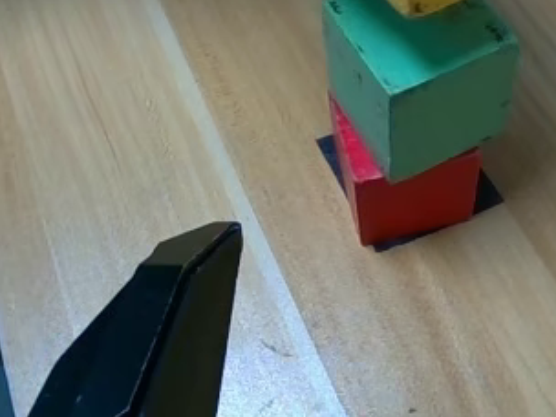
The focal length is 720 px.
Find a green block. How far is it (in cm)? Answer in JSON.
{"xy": [421, 86], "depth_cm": 18.0}
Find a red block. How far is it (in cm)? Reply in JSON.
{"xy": [438, 198], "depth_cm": 23.2}
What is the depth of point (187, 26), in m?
0.30
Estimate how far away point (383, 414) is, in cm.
21.2
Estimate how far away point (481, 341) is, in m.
0.22
